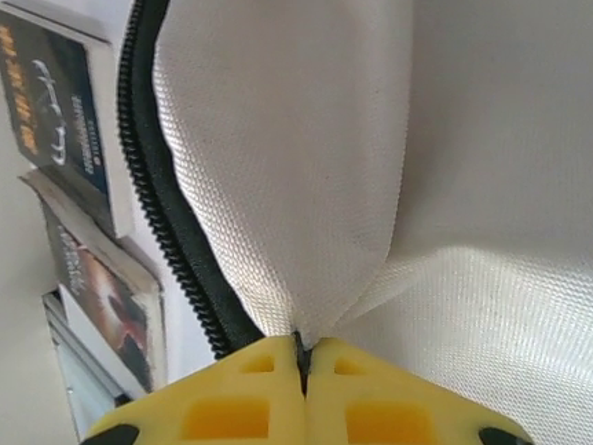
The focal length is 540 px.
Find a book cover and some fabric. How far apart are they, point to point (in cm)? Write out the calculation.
Book cover: pixel (57, 69), depth ≈ 39.5 cm
Fabric: pixel (450, 113), depth ≈ 15.4 cm
Offset in the image plane ≈ 22.9 cm
Depth offset = 39.5 − 15.4 = 24.1 cm
Distance = √(offset in the image plane² + depth offset²) = √(22.9² + 24.1²) = 33.2 cm
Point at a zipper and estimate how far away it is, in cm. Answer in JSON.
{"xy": [172, 221], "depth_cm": 10.4}
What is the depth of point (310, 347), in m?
0.086
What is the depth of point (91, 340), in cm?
59.8
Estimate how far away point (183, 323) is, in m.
0.397
